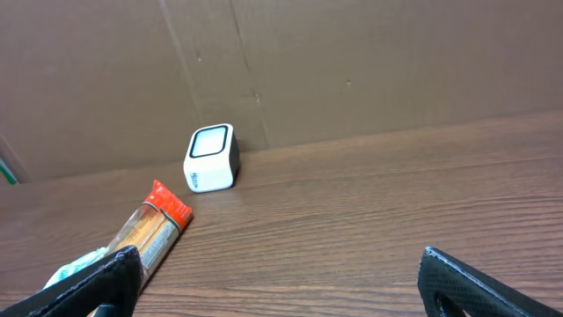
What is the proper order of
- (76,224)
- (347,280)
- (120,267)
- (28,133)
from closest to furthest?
(120,267) → (347,280) → (76,224) → (28,133)

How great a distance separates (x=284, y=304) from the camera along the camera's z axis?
28.9 cm

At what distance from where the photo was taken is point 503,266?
272 millimetres

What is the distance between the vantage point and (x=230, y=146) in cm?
54.5

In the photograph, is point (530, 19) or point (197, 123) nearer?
point (530, 19)

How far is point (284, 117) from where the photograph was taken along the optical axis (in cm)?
63.0

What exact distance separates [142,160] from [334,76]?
1.766ft

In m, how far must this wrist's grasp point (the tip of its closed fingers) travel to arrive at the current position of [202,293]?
0.273

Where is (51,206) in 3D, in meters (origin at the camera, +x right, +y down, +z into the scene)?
(-0.518, 0.112, 0.643)

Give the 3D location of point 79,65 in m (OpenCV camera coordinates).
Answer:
(-0.470, -0.216, 0.666)

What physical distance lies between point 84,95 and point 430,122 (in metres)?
0.804

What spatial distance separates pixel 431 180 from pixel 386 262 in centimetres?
17.3

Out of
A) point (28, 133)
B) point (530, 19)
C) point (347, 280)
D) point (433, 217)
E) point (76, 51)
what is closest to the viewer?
point (347, 280)

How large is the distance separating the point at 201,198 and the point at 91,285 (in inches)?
18.26

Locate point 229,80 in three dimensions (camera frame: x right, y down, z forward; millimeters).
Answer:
(-107, -165, 615)

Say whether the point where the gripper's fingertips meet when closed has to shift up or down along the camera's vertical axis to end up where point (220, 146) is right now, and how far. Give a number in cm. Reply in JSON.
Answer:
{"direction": "up", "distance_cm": 5.5}

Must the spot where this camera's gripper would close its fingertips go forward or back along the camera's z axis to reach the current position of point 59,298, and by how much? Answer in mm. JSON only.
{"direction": "back", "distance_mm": 33}

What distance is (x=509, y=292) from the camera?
0.208ft

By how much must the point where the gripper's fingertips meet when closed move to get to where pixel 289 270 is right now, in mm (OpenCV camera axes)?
(13, 95, 231)

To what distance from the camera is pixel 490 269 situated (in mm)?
272

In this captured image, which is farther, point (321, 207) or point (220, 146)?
point (220, 146)

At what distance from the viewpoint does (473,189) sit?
1.246 ft

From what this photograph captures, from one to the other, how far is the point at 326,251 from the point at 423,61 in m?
0.410

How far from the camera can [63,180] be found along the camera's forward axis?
786mm

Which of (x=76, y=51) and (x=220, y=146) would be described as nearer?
(x=220, y=146)

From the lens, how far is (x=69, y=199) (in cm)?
65.5

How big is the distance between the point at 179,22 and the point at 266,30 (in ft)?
0.600
